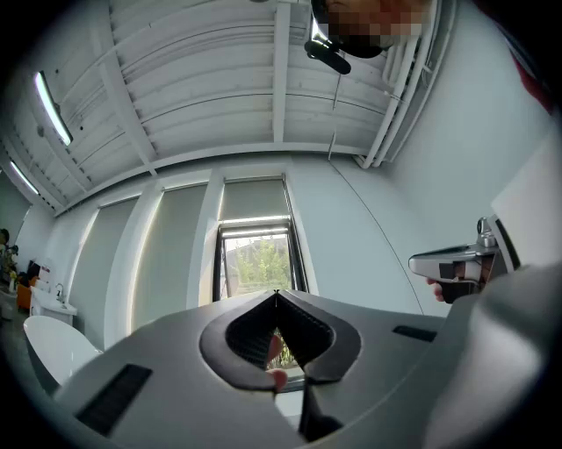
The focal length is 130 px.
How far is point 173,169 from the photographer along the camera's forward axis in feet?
4.51

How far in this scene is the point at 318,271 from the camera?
81.3 centimetres

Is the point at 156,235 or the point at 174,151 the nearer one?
the point at 156,235

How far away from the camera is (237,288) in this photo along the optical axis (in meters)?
1.21

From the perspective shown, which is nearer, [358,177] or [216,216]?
[216,216]

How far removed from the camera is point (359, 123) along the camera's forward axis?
1304mm

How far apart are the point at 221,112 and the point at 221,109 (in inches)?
1.52

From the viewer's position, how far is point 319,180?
1.31 metres

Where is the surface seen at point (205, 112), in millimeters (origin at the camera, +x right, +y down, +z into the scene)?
(-780, -1204, 1057)

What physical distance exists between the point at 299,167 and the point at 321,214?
667mm

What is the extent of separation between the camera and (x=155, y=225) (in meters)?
1.15

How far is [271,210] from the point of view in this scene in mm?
1325

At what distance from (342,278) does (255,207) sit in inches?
39.70

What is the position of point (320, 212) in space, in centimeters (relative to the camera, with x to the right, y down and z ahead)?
(34.4, -10.1, 107.5)

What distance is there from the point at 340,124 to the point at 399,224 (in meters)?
1.36

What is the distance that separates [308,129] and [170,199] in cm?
188.4

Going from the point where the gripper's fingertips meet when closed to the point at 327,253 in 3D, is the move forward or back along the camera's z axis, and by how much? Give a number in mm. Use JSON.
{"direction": "forward", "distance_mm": 774}

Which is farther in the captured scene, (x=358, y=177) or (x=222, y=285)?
(x=358, y=177)

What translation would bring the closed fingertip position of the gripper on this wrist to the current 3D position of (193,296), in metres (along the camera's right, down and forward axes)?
(-0.537, 0.397, 0.571)

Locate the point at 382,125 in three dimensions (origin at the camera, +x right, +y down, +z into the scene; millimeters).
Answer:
(1132, -1085, 1022)

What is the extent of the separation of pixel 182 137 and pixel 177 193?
0.69 metres

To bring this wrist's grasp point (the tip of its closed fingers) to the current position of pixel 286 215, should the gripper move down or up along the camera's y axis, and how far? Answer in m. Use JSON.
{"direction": "up", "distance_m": 0.147}

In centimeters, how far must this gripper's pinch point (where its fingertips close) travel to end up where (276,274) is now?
124.3

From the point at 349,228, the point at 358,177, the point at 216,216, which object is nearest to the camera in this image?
the point at 349,228

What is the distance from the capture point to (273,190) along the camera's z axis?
4.831 ft

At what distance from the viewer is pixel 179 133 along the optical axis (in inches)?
45.61

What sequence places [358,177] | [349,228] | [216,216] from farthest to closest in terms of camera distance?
[358,177] > [216,216] > [349,228]
